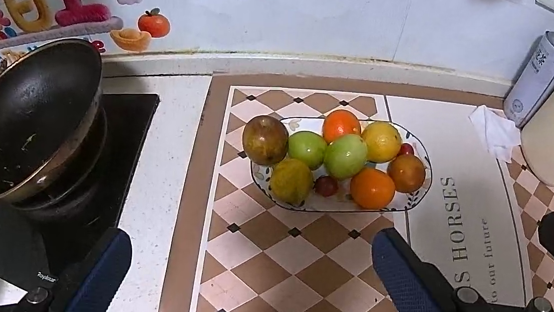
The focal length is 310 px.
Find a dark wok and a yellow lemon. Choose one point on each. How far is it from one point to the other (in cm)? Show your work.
Dark wok: pixel (30, 122), depth ≈ 45.3 cm
Yellow lemon: pixel (382, 141), depth ≈ 40.2 cm
Difference across the image ≈ 58.3 cm
Depth difference = 45.3 - 40.2 = 5.1 cm
Total distance = √(difference across the image² + depth difference²) = √(58.3² + 5.1²) = 58.5 cm
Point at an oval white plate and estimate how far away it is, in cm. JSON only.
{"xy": [419, 197], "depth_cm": 38.5}
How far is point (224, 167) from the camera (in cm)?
46.3
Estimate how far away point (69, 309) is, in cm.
6.5
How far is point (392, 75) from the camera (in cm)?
53.7
